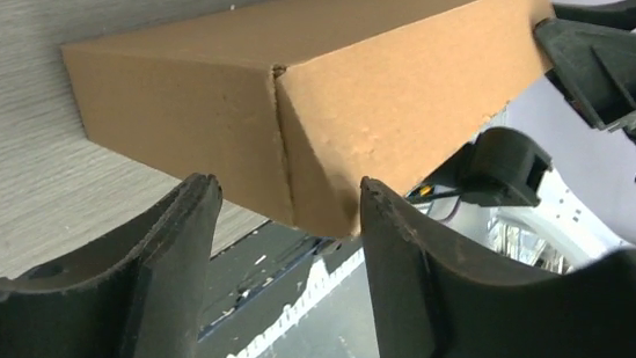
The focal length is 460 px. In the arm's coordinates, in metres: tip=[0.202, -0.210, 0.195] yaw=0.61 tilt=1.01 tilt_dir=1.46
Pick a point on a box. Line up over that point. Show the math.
Box: pixel (291, 99)
Spot straight below the gripper: (267, 177)
Gap right in the picture ≈ 0.001 m
Gap up in the picture ≈ 0.028 m
Picture right, in the arm's axes = (cos(yaw), sin(yaw)) = (cos(0.61), sin(0.61)) = (0.820, 0.573)
Picture up, in the arm's axes = (-sin(yaw), cos(yaw)) = (-0.573, 0.820)
Move = gap right * picture right + gap up * picture up = 0.001 * (0.820, 0.573) + 0.028 * (-0.573, 0.820) = (-0.015, 0.024) m
Target = tip + move = (0.202, -0.210) + (-0.015, 0.024) = (0.187, -0.186) m
Distance to move = sqrt((-0.015)^2 + 0.024^2) = 0.028 m
Lined up already (within 0.02 m)? 0.028 >= 0.02, so no
